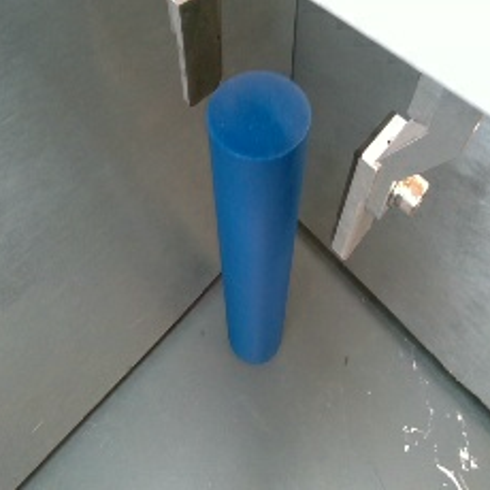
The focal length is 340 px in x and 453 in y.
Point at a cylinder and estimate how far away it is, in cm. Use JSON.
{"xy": [258, 122], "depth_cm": 12.6}
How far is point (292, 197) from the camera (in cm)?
13.7
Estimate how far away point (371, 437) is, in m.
0.211
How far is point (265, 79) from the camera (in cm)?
13.8
